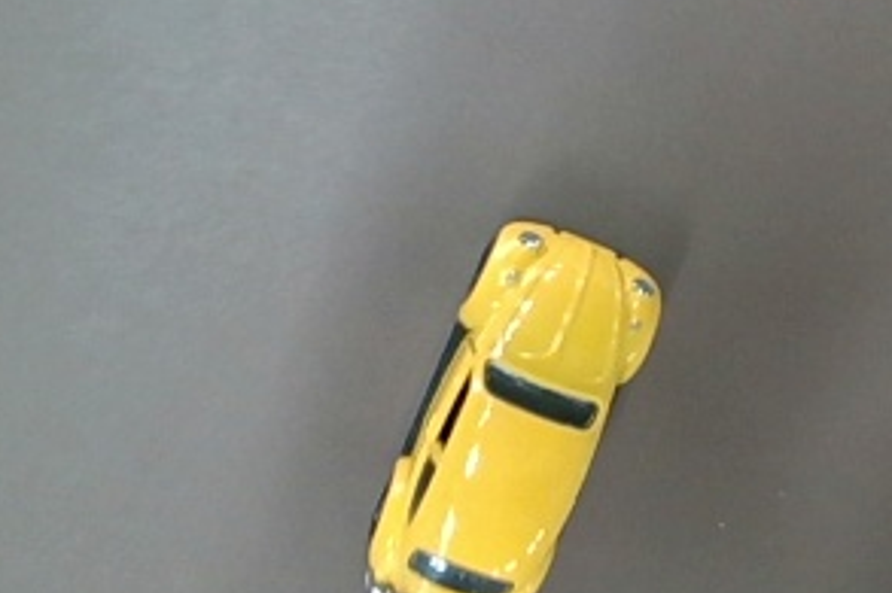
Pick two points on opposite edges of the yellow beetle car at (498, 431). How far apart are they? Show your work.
Physical size ≈ 4.5 cm
Opposite edges: (425, 398), (586, 471)
Size in the image = √((586 - 425)² + (471 - 398)²) = 177 px
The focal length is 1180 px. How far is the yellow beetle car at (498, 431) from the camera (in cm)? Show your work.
Distance from the camera = focal length · physical size / size in the image = 1180 · 4.5 / 177 = 30.0 cm
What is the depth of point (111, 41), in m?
0.289
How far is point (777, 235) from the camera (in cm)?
31.6
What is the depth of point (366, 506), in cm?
31.4
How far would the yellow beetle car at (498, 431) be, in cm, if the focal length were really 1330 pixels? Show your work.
Distance from the camera = focal length · physical size / size in the image = 1330 · 4.5 / 177 = 33.8 cm
